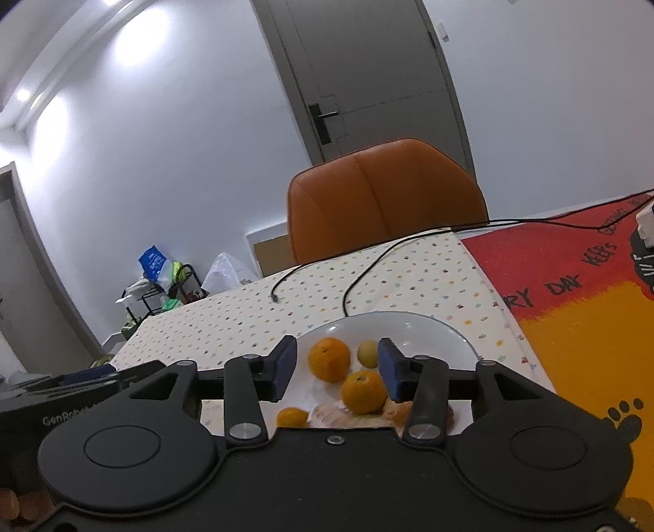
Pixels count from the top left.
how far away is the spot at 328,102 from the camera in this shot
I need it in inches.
58 in
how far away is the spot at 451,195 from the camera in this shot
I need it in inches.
26 in
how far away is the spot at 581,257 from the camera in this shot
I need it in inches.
12 in
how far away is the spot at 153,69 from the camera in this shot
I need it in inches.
53 in
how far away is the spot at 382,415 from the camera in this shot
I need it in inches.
9 in
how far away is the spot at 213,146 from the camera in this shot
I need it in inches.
62 in
